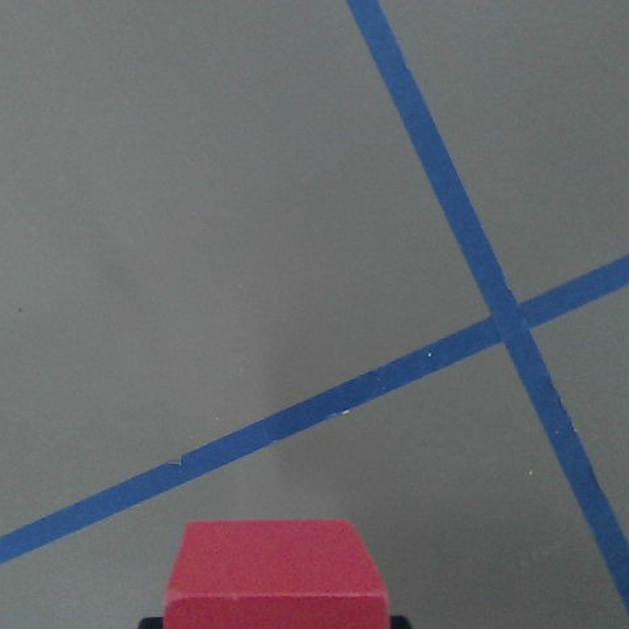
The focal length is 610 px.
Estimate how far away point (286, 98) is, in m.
0.23
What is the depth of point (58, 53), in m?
0.23
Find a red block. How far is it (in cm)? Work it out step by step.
Location: (261, 573)
Opposite edges: (172, 574), (379, 574)
Apparent span = 379 - 172 = 207 px
True span ≈ 4.8 cm
Distance = focal length * true span / apparent span = 610 * 4.8 / 207 = 14.1 cm
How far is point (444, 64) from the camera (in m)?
0.22
